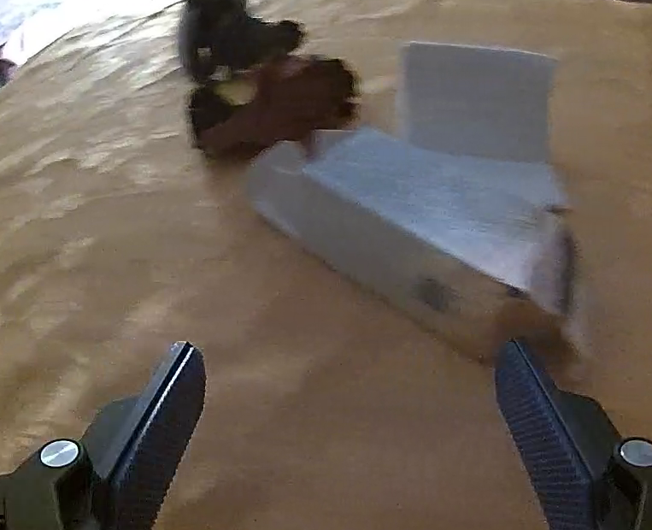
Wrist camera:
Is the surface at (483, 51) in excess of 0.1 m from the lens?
Yes

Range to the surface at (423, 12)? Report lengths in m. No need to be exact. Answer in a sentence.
Along the camera's viewing axis, the surface at (423, 12) is 0.32 m out.

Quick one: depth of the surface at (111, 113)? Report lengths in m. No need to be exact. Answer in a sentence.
From where the picture was taken, the surface at (111, 113) is about 0.27 m away.

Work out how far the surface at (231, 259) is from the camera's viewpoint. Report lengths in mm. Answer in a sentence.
From where the picture was taken, the surface at (231, 259) is about 185 mm away.

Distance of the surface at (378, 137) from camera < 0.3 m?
Yes

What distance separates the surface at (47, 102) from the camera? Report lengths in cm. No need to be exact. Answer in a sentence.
The range from the camera to the surface at (47, 102) is 30 cm.

